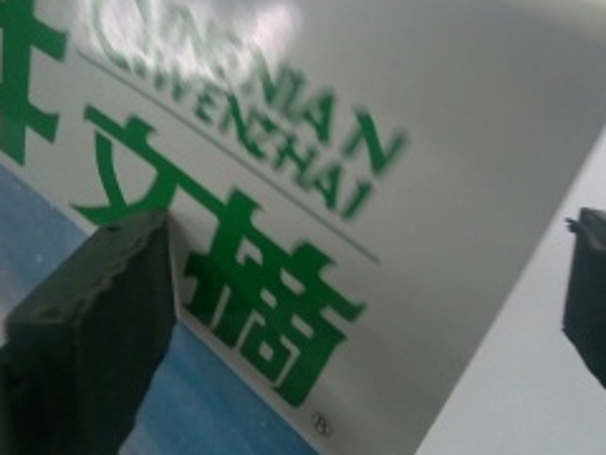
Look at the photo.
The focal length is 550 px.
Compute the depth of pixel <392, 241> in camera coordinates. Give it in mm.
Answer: 94 mm.
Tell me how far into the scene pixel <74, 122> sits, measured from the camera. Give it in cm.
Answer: 12.2 cm.
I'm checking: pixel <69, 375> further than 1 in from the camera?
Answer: Yes.
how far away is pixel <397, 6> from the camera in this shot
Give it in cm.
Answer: 8.1 cm.
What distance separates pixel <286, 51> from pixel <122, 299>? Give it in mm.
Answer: 48 mm.
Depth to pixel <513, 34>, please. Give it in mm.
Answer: 75 mm.
